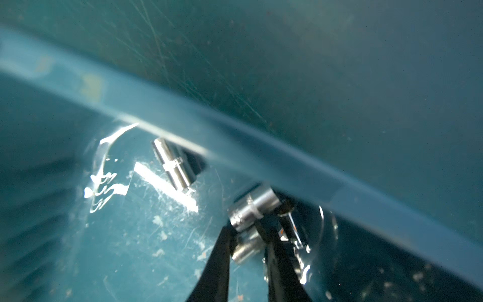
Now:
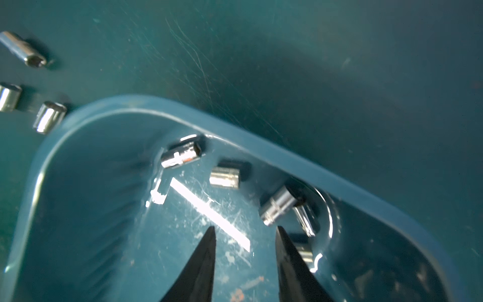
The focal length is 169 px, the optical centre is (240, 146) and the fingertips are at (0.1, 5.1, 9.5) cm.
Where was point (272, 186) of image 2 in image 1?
[251, 179]
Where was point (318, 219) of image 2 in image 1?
[308, 228]
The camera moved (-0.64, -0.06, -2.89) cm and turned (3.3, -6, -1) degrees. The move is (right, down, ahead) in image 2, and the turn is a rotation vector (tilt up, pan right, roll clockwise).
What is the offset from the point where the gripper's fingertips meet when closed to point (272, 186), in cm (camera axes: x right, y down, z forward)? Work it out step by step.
Match in image 1: (251, 179)
Lens distortion: small
With the camera's turn undone = (251, 179) rotated by (-3.3, 6, 1) degrees = (269, 190)
Shift in y = 190 - 186 = 4 px, too small to triangulate
Depth by eye ≈ 11.6 cm
Right of the camera = (x - centre x) * depth / focal length = (272 - 240) * 11.6 / 169 = 2.2 cm
Down from the camera = (y - centre y) * depth / focal length = (186 - 146) * 11.6 / 169 = 2.7 cm
From the fingertips = (right, down, depth) - fingertips = (2.2, 2.7, 11.6) - (0.1, 5.1, 9.5) = (2.1, -2.4, 2.1) cm
Is that point where the fingertips would close? no
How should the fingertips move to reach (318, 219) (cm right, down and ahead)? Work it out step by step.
Match in image 1: (308, 228)
Lens distortion: small
With the camera's turn undone = (308, 228) rotated by (-3.3, 6, 1) degrees = (330, 246)
Shift in y = 246 - 219 = 27 px
Pixels from centre = 246 - 146 = 100 px
Depth = (focal length * move down - pixels from centre * move ahead) / shift = (169 * (-0.06) - 100 * (-2.89)) / 27 = (-10.14 - (-289)) / 27 = 278.86 / 27 = 10.3 cm
Right of the camera ≈ 4.7 cm
Down from the camera ≈ 4.2 cm
From the fingertips = (right, down, depth) - fingertips = (4.7, 4.2, 10.3) - (0.1, 5.1, 9.5) = (4.6, -0.9, 0.8) cm
Is that point where the fingertips would close? maybe
